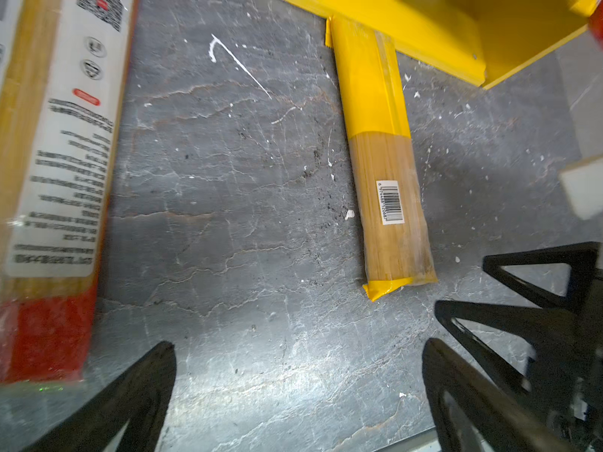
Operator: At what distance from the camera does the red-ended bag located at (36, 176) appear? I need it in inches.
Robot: 5.1in
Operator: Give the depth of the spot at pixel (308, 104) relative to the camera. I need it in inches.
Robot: 9.9in
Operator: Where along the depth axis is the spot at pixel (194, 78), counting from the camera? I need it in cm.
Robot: 20.3cm
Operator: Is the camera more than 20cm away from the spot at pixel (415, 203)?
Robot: yes
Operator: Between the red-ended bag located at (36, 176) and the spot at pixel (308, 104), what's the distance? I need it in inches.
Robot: 8.3in
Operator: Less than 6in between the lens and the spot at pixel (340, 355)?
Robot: no
